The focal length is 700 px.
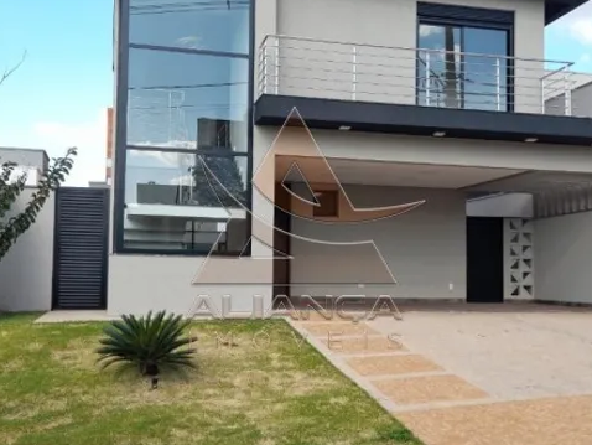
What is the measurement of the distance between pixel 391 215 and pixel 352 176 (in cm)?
213

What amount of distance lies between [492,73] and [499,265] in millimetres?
5268

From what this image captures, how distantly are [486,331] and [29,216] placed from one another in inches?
338

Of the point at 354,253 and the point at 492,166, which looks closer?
the point at 492,166

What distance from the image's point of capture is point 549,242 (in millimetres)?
17388

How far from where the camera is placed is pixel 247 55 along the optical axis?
1282 centimetres

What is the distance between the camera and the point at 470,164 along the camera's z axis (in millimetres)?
13319

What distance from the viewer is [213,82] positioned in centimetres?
1259

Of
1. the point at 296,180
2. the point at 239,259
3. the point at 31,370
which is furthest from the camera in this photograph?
the point at 296,180

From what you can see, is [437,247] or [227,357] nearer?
[227,357]

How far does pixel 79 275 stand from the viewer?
13570 mm

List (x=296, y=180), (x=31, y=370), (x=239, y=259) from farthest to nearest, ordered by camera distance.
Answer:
(x=296, y=180) → (x=239, y=259) → (x=31, y=370)

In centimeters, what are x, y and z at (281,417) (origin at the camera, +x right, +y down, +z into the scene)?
(-14, 195, 701)

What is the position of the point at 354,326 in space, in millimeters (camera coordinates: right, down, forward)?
(960, 1692, 11384)

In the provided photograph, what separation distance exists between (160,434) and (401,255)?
430 inches

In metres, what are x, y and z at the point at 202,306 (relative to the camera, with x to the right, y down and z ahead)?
(-1.60, 1.44, 12.00)

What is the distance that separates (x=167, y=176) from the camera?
39.9 ft

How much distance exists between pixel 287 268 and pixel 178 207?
4.51 m

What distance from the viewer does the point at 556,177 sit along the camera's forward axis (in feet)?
49.3

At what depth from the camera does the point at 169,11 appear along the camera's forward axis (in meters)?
12.6

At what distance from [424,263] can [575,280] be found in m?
3.46

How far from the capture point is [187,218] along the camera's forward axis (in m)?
12.1

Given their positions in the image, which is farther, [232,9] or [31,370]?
[232,9]
